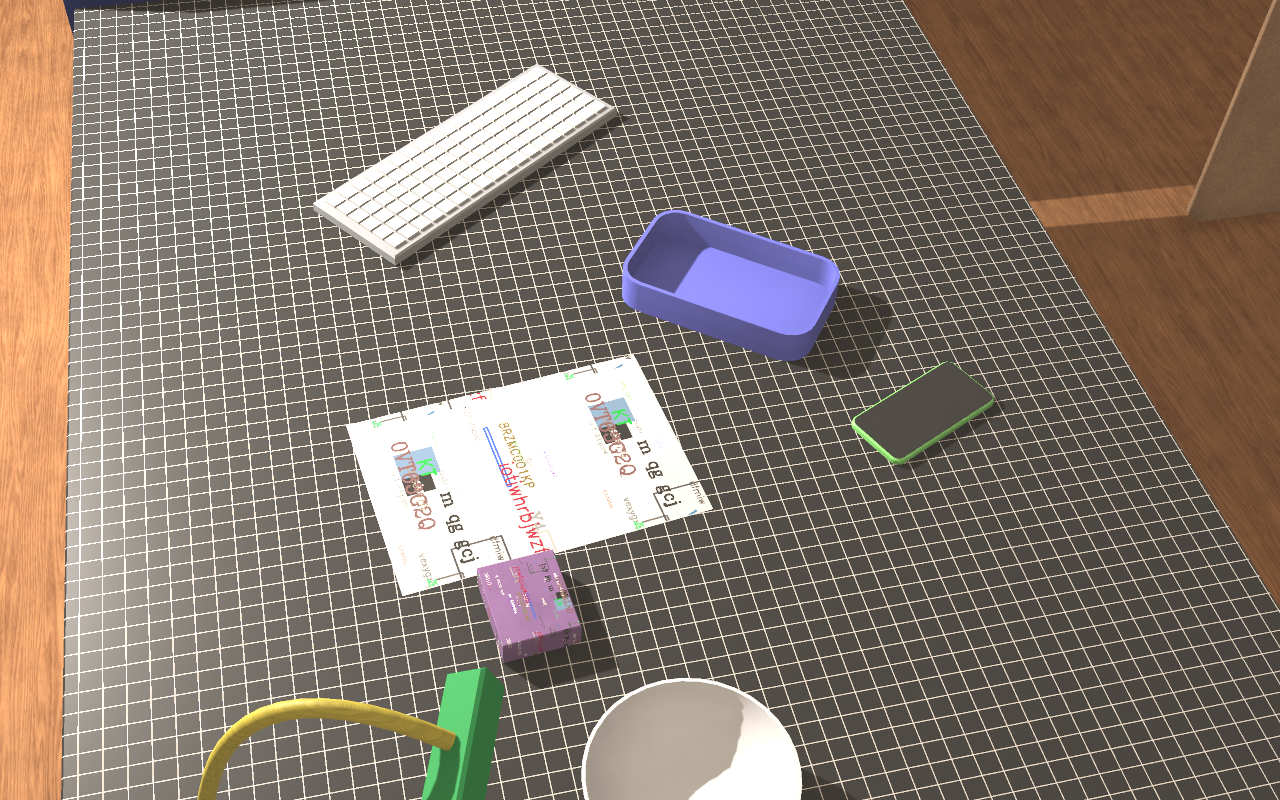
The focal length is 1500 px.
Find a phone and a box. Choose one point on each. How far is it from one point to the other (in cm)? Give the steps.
Phone: at (922, 412), depth ~ 148.1 cm
Box: at (528, 605), depth ~ 128.7 cm
Difference in the image plane ~ 40.9 cm
Depth difference = 148.1 - 128.7 = 19.4 cm
Total distance = sqrt(difference in the image plane**2 + depth difference**2) = sqrt(40.9**2 + 19.4**2) = 45.3 cm
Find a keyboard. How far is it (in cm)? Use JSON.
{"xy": [463, 163], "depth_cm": 169.2}
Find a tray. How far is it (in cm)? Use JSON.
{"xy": [730, 284], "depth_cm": 159.9}
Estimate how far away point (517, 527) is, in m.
1.375
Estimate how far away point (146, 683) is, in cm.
125.1
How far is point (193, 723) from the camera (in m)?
1.228
